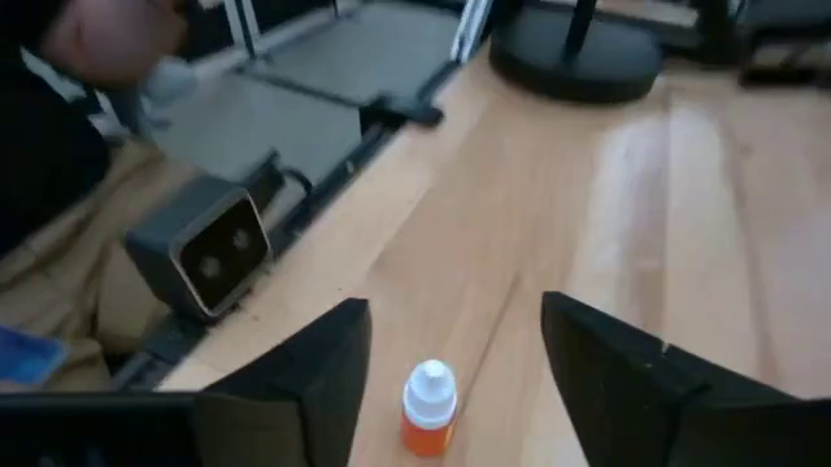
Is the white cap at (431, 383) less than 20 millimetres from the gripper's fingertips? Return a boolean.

False

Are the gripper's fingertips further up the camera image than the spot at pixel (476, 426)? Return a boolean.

True

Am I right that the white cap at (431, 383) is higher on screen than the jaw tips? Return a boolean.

False

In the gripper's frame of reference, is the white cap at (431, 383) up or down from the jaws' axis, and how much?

Down 34 millimetres

